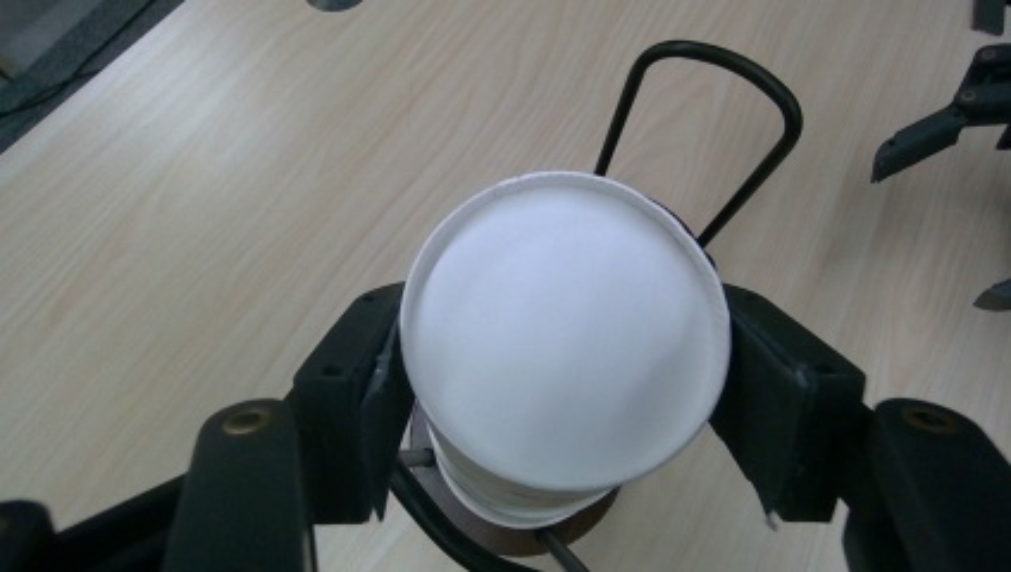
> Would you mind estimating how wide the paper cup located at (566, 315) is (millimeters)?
50
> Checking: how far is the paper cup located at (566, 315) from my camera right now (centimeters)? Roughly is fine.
8
